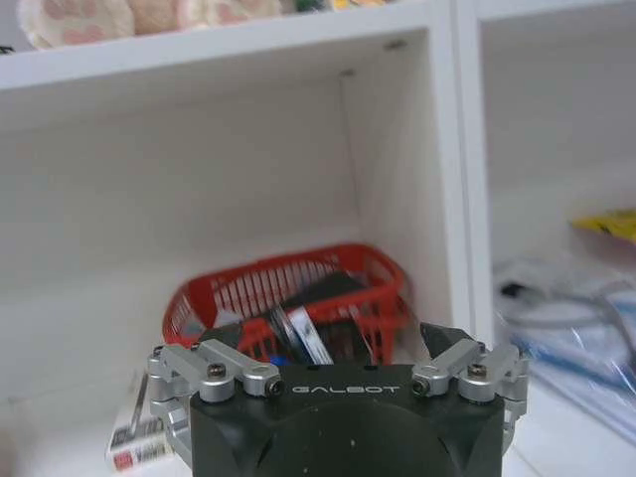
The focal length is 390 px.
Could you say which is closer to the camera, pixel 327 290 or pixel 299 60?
pixel 299 60

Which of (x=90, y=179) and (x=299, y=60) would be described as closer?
(x=299, y=60)

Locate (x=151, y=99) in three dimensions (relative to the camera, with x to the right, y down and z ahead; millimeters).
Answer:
(-153, -134, 364)

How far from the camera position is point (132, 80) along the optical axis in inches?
10.54

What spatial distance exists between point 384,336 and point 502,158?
0.342 meters

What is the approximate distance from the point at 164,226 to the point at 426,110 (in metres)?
0.344

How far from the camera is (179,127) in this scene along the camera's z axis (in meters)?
0.463

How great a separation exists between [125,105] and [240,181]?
160 millimetres

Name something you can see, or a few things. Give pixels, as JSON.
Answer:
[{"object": "red basket", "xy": [289, 292]}]

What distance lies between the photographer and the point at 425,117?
0.299 metres

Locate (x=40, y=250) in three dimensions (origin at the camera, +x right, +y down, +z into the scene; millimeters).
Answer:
(-330, 11, 465)

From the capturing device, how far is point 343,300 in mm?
366

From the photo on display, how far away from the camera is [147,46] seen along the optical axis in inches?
9.13

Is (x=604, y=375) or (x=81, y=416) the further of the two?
(x=81, y=416)

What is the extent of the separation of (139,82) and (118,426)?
0.327 metres

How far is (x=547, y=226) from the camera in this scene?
0.610m

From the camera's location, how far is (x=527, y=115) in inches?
21.83

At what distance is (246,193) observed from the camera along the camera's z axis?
0.499 m
